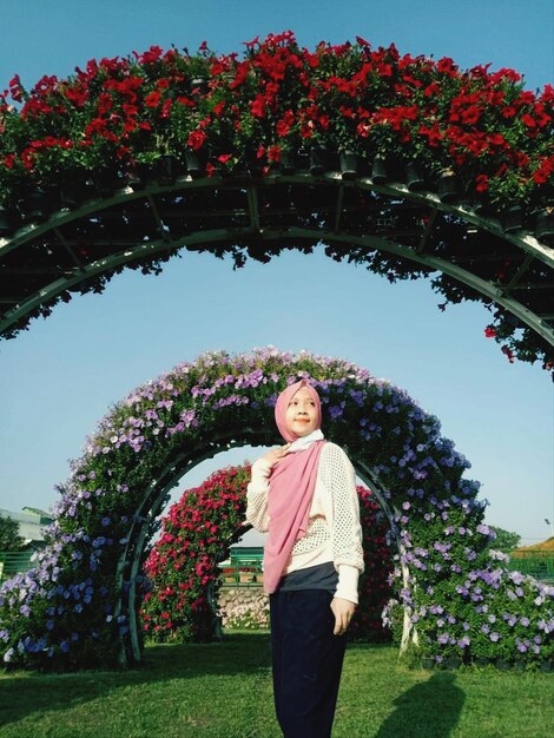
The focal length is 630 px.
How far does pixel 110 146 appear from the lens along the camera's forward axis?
13.2 ft

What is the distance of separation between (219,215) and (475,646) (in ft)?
17.4

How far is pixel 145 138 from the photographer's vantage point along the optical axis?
4.11 metres

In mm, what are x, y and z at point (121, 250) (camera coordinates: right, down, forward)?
(-1197, -915, 4832)

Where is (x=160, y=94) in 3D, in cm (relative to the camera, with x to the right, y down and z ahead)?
(-76, -179, 409)

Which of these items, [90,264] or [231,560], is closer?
[90,264]

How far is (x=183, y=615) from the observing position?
11422mm

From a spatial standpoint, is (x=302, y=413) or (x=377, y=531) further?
(x=377, y=531)

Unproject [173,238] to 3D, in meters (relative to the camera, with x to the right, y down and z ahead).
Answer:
(-0.78, -0.98, 4.71)

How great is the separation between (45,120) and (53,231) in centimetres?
77

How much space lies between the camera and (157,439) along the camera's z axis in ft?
23.2

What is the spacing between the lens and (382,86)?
13.5 feet

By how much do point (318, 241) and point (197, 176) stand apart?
122 centimetres

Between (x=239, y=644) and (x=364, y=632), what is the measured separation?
8.05 ft

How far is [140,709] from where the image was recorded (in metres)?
4.94

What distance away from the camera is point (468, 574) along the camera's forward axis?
686cm

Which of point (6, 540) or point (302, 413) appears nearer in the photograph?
point (302, 413)

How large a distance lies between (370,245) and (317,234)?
415 millimetres

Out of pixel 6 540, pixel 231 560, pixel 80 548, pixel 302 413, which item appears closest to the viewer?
pixel 302 413

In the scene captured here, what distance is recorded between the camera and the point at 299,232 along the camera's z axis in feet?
15.8

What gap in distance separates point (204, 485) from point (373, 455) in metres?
5.55

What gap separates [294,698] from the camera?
2.32 metres

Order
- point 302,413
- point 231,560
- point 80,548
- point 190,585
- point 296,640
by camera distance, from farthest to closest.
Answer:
point 231,560
point 190,585
point 80,548
point 302,413
point 296,640
